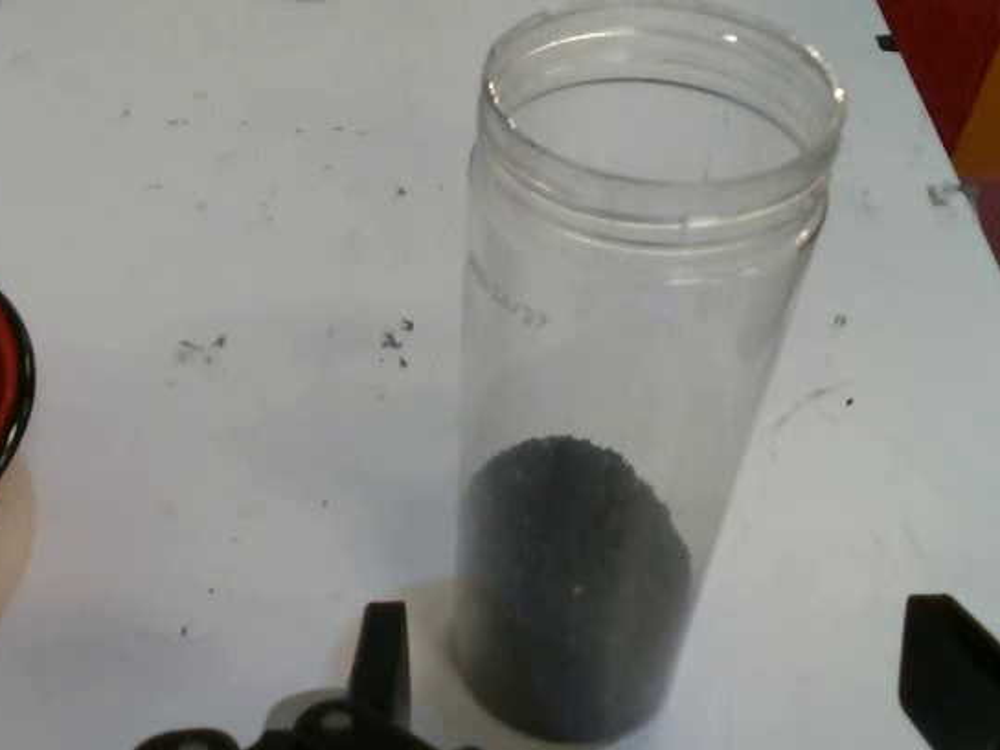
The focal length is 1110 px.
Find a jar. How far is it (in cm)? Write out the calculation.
Location: (657, 138)
Edge pixels: (464, 347), (762, 392)
Size in pixels = sqrt((762 - 464)^2 + (392 - 347)^2) = 301 px
Actual size ≈ 5.9 cm
Distance from the camera = focal length * actual size / size in pixels = 1110 * 5.9 / 301 = 21.8 cm
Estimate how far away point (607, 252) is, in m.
0.182
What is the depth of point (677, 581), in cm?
25.8
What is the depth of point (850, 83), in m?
0.532
